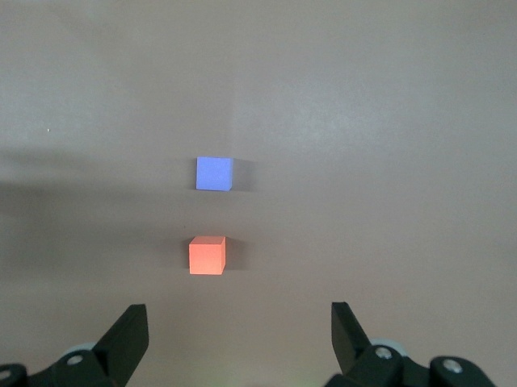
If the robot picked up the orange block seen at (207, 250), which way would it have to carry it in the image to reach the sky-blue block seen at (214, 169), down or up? Up
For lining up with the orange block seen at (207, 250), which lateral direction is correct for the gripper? Left
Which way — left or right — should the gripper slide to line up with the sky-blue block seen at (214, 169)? Left
